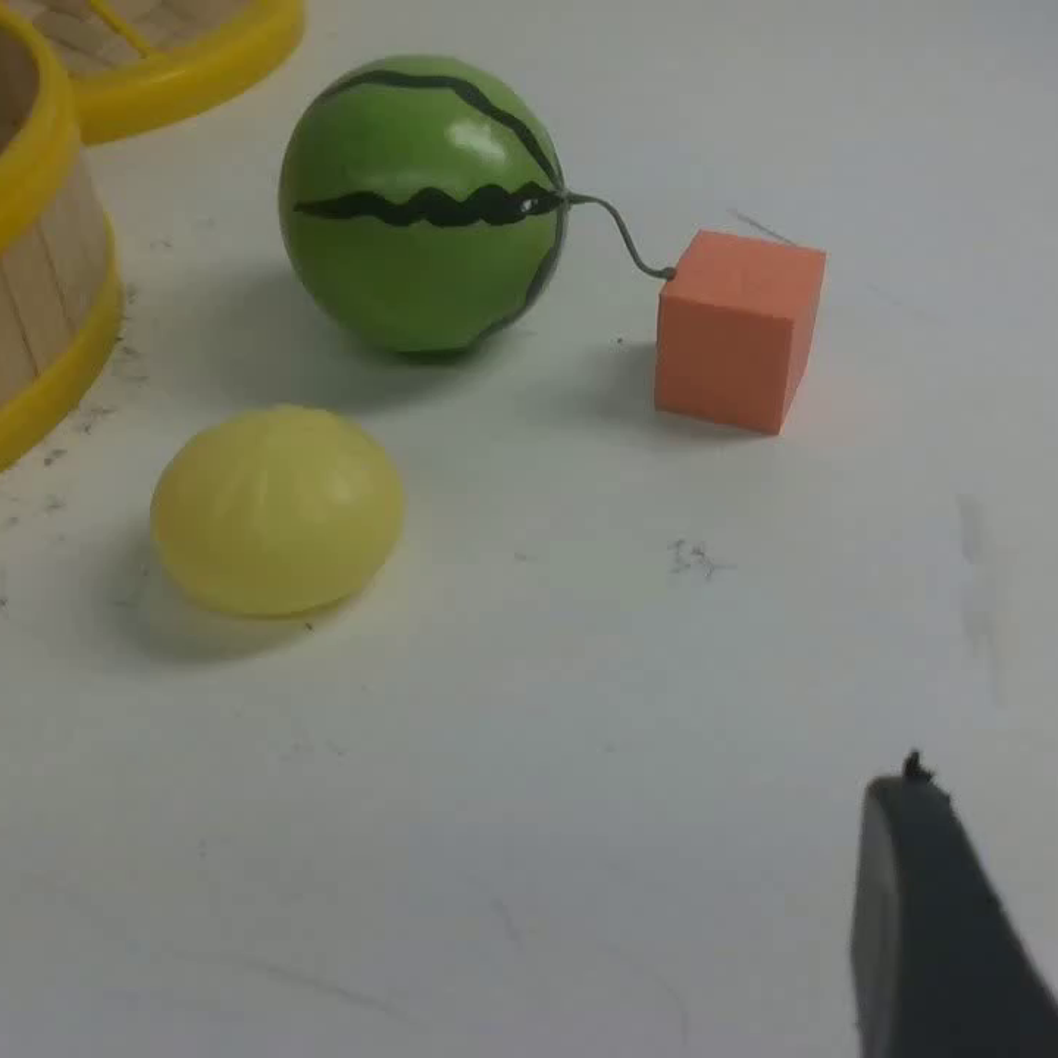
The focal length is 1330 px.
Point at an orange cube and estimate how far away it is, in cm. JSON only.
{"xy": [738, 331], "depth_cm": 33.8}
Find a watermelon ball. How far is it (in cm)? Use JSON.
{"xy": [420, 204], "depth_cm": 33.3}
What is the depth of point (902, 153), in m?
0.459
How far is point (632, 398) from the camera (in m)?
0.365
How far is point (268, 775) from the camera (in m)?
0.278
